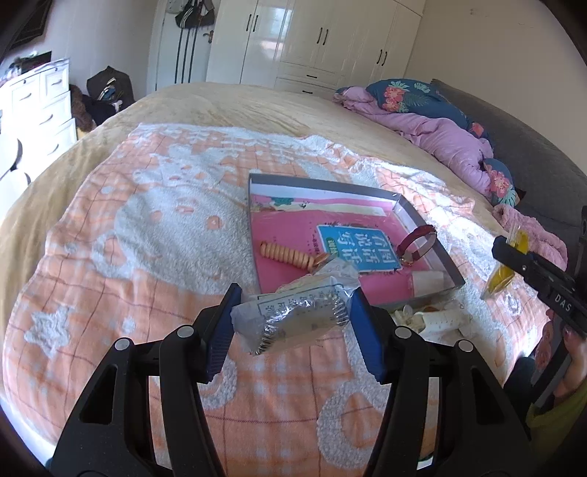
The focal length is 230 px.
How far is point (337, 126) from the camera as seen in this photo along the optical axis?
0.879 metres

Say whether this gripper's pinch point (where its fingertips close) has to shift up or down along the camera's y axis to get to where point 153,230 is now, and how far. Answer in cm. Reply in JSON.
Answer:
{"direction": "up", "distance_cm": 4.0}

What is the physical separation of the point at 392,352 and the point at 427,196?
0.592 metres

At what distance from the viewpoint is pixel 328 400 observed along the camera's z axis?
0.160 meters

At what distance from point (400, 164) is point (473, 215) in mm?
319

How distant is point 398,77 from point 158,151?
10.147ft

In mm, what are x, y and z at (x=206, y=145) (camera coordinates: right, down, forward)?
(-196, -199, 457)

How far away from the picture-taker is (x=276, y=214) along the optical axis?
12.95 inches

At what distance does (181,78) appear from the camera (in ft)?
7.574

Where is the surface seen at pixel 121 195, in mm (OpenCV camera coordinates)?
(-270, -61, 277)

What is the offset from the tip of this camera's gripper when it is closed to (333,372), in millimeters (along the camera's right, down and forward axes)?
(38, 96, 52)

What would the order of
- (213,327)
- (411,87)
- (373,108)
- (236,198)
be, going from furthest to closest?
(373,108) > (411,87) > (236,198) > (213,327)

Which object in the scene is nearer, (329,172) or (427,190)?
(329,172)

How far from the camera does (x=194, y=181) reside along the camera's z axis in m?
0.344

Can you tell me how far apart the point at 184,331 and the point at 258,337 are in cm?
3.6

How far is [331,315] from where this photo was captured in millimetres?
100

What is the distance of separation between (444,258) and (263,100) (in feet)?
3.451

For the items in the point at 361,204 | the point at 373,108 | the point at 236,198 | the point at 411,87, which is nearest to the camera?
the point at 236,198

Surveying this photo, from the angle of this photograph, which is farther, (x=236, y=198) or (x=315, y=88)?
(x=315, y=88)

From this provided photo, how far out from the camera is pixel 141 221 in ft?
0.839

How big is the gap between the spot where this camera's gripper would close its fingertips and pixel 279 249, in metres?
0.132

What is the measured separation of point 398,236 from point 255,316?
34.5cm

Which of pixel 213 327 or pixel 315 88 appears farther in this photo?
pixel 315 88

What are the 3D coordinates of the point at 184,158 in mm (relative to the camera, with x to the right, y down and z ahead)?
(-213, -147, 387)

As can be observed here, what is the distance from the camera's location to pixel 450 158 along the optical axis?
94.3 cm

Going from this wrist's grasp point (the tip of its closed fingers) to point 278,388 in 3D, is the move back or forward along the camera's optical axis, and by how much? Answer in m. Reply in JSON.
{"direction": "forward", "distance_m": 0.030}

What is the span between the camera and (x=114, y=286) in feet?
0.594
